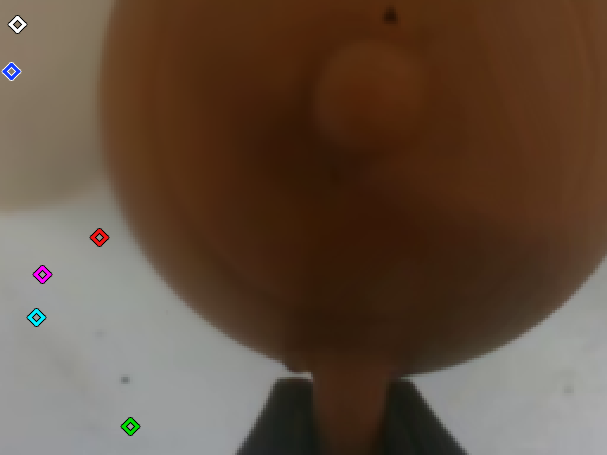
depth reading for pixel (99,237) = 22 cm
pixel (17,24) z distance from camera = 20 cm
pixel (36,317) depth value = 23 cm
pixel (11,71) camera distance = 21 cm
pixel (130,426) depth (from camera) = 24 cm
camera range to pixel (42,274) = 23 cm
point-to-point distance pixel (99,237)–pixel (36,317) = 4 cm
